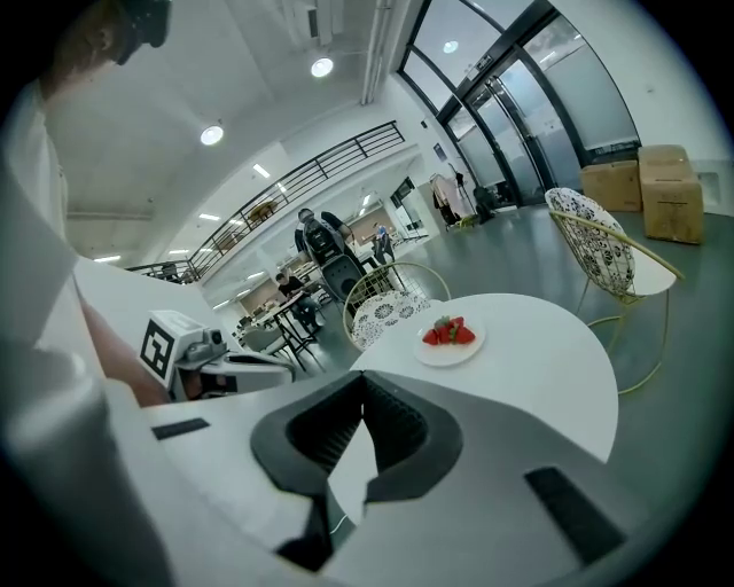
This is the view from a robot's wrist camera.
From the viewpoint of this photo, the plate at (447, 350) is thirty-one centimetres away.
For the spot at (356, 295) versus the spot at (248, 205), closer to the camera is the spot at (356, 295).
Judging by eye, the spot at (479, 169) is three hundred seven centimetres from the camera.
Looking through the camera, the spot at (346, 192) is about four hundred forty-one centimetres away.
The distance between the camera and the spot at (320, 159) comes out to four hundred three centimetres.
